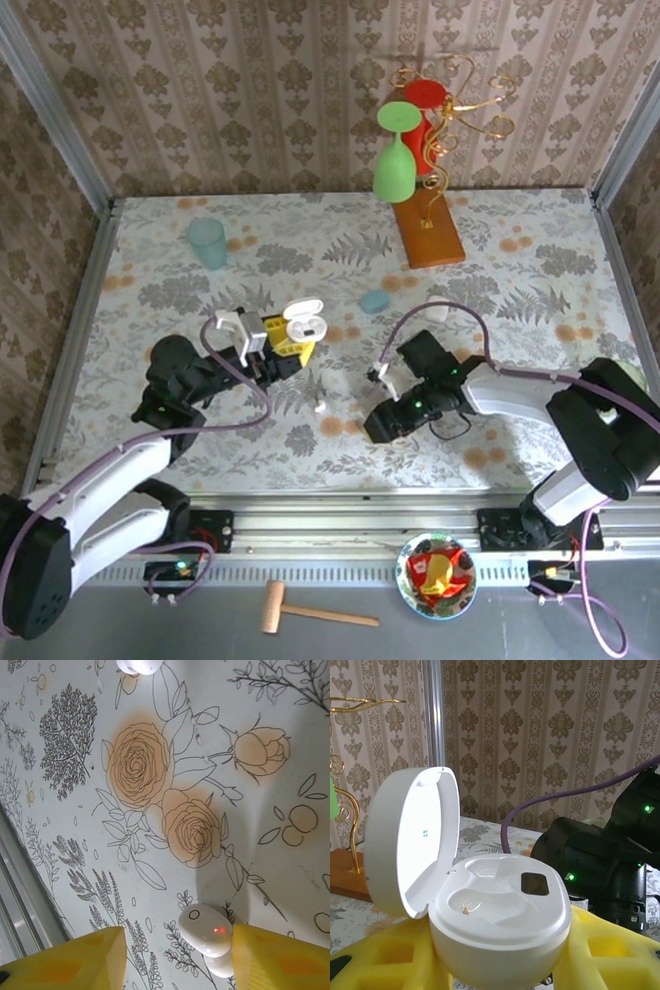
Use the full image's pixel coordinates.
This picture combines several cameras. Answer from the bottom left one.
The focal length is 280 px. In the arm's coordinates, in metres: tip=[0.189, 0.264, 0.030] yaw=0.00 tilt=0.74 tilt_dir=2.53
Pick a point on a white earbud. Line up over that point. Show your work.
White earbud: pixel (206, 931)
Going straight down, the gripper lands at: (194, 930)
Offset right in the picture ≈ 0.004 m
Offset up in the picture ≈ 0.000 m
Picture right, in the arm's axes = (cos(yaw), sin(yaw)) = (cos(0.00), sin(0.00)) = (1.000, 0.000)
Picture up, in the arm's axes = (-sin(yaw), cos(yaw)) = (0.000, 1.000)
Move = offset right × picture right + offset up × picture up = 0.004 × (1.000, 0.000) + 0.000 × (0.000, 1.000) = (0.004, 0.000) m
New position = tip + move = (0.189, 0.264) + (0.004, 0.000) = (0.193, 0.264) m
Distance to move = √(0.004² + 0.000²) = 0.004 m
Lined up to begin with (within 0.02 m)? 0.004 < 0.02, so yes
